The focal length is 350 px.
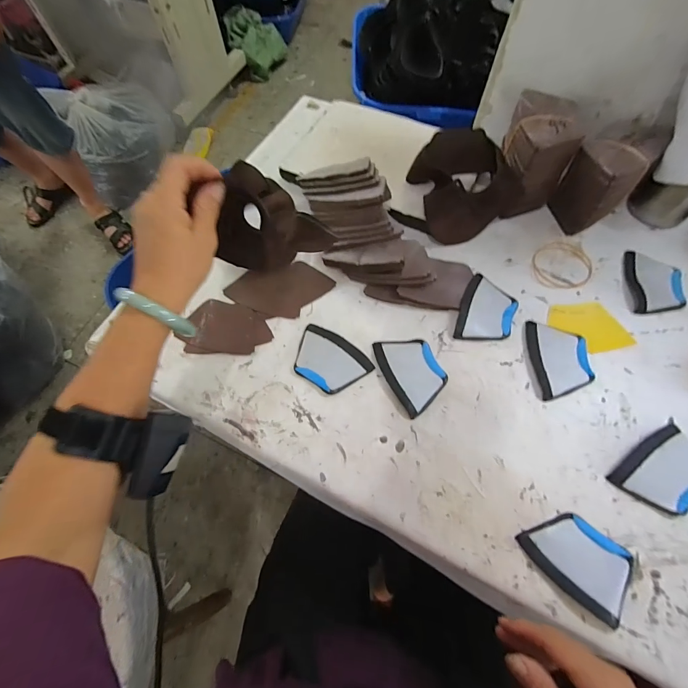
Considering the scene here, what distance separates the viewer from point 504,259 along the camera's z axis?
52.8cm

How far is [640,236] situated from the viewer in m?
0.535

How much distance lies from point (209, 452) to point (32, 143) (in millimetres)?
1154

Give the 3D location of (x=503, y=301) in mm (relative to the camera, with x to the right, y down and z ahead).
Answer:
(218, -56, 494)

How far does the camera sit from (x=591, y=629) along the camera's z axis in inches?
13.27

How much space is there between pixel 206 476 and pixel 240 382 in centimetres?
76.0

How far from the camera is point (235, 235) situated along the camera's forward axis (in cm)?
38.0

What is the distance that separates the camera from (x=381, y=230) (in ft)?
1.621

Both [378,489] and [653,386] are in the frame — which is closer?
[378,489]

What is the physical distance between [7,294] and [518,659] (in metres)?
1.400

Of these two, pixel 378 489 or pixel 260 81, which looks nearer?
pixel 378 489

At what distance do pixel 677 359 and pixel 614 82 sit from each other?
38.2cm

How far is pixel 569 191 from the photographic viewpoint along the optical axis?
522mm

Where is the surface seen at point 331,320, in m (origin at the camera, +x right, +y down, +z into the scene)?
(-0.019, -0.031, 0.488)

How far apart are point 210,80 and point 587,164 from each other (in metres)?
1.754

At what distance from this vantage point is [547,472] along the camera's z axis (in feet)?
1.316

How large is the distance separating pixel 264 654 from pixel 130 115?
181.9cm

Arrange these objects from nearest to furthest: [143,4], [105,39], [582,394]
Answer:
[582,394] < [143,4] < [105,39]

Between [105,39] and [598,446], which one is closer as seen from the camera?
[598,446]

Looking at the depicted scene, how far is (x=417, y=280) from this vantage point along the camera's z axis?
1.575ft

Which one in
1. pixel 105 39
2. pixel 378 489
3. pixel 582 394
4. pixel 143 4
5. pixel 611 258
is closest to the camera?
pixel 378 489

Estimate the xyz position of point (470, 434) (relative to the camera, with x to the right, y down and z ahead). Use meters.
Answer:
(0.150, 0.111, 0.421)

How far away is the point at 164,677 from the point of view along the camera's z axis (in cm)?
86.0
